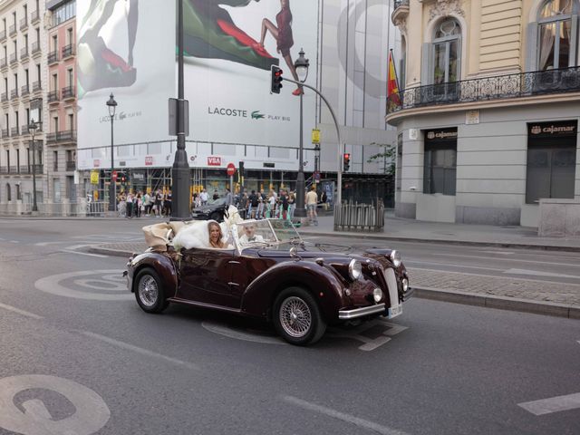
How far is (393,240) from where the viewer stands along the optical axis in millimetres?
17047

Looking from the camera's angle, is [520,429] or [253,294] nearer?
[520,429]

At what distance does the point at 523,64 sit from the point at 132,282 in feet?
65.6

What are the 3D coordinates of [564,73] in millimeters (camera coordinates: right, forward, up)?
(11003, 20141, 5765)

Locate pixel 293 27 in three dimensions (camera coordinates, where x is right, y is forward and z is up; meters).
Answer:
(0.28, 43.84, 16.59)

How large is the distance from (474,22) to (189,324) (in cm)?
2117

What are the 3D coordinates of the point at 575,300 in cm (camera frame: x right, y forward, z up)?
(391, 688, -114)

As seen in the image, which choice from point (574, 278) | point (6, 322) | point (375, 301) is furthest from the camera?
point (574, 278)

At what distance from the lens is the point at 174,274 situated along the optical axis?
6570 mm

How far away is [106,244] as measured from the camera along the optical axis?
14.2 m

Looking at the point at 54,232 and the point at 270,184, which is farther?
the point at 270,184

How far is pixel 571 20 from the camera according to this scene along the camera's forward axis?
803 inches

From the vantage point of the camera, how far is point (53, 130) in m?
52.9

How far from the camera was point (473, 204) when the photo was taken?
2259 cm

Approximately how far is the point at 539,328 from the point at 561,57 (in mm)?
18585

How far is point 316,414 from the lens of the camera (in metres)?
3.75

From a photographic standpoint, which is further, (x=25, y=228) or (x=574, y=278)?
(x=25, y=228)

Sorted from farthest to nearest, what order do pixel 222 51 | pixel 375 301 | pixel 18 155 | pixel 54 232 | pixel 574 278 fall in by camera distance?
pixel 18 155, pixel 222 51, pixel 54 232, pixel 574 278, pixel 375 301

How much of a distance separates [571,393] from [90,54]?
50194mm

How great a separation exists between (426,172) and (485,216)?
4127 mm

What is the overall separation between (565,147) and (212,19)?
2788cm

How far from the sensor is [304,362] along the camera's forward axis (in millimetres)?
4879

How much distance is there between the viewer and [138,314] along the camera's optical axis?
677cm
